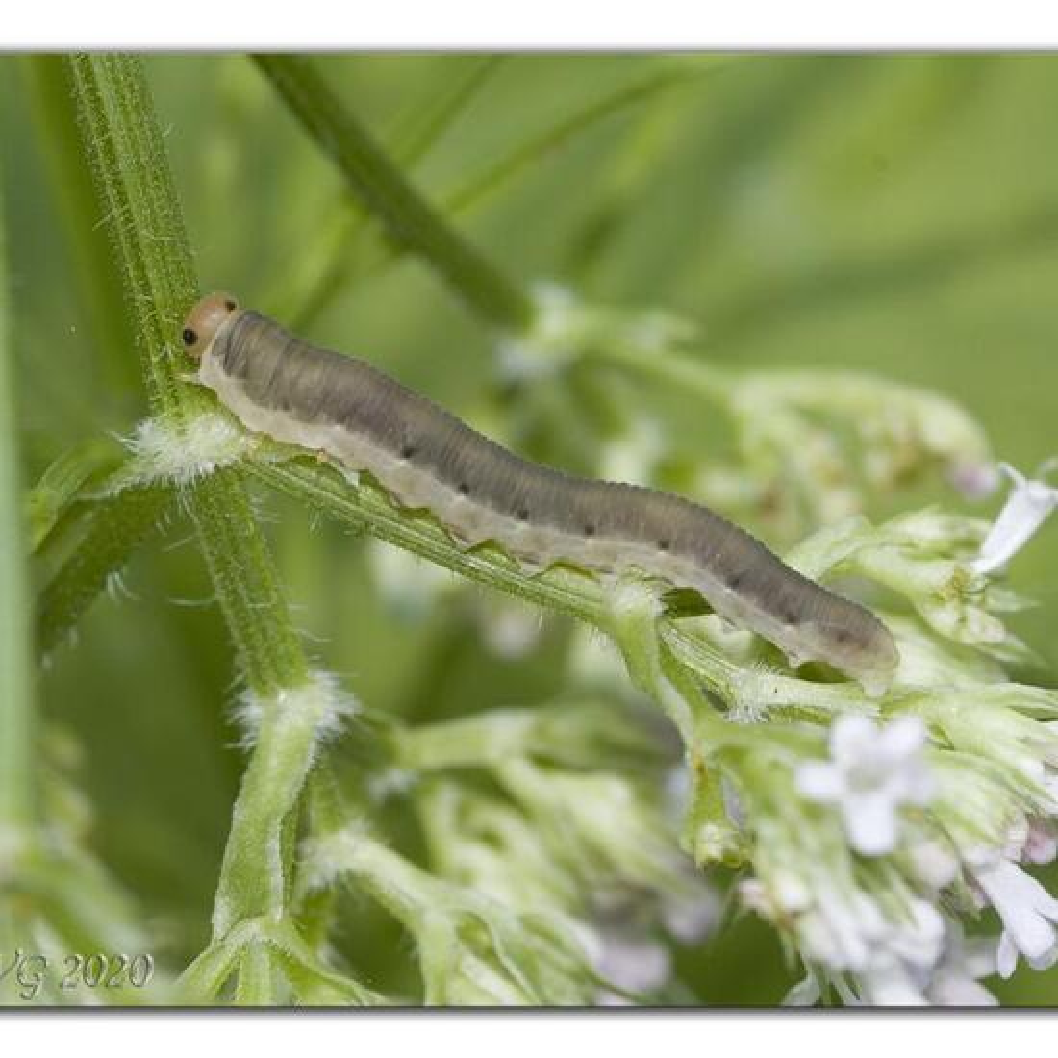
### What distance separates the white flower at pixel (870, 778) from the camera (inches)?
About 2.8 in.

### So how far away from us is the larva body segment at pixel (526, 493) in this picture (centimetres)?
About 8.2 cm.

